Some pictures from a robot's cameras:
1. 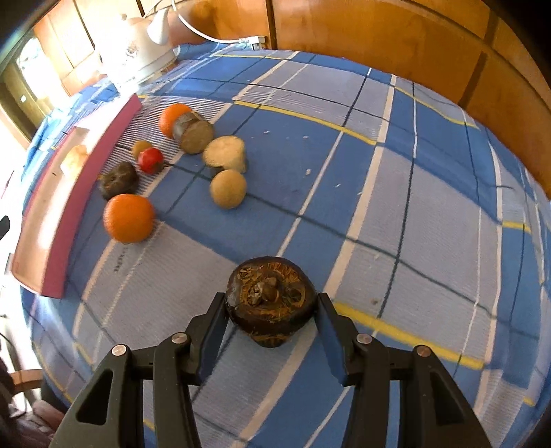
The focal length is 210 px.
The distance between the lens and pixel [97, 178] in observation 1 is 0.178m.
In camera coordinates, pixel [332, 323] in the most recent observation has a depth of 0.085m.
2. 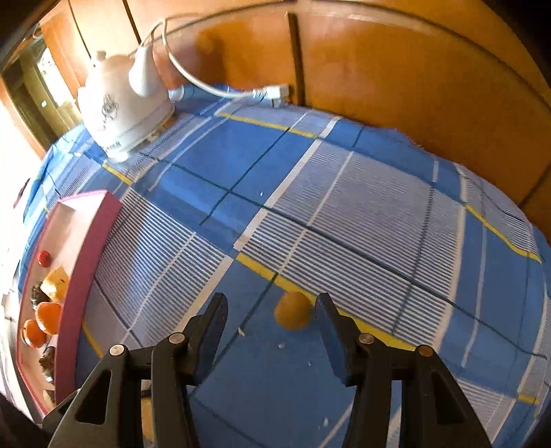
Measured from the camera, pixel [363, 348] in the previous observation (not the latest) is 0.067m away.
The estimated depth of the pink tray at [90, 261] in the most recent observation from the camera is 0.157m.
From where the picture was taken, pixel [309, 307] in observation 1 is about 0.102m away.
